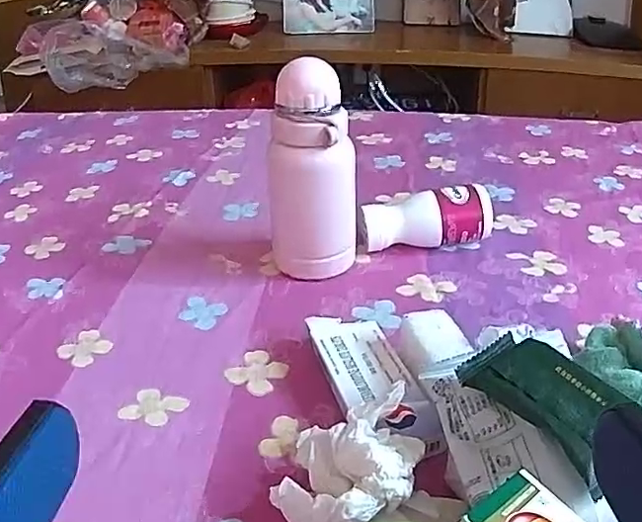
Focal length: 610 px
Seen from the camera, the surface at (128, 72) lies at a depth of 1434 mm.
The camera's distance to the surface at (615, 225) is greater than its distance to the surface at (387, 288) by 80 mm.
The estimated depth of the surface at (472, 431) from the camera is 280 mm.
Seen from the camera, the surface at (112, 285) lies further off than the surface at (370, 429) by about 195 mm.
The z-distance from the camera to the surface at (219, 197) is 620 mm.
